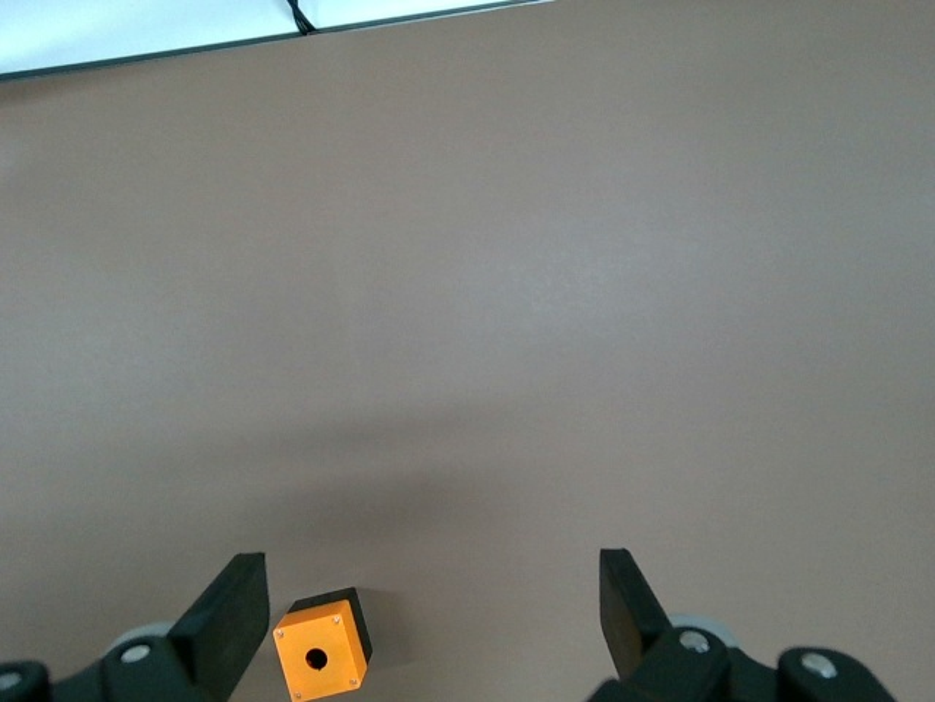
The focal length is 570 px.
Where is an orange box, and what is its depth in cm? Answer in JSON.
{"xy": [323, 642], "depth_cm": 55.8}
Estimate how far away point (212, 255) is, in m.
0.613
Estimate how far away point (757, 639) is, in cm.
60.7
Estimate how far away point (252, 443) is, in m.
0.619
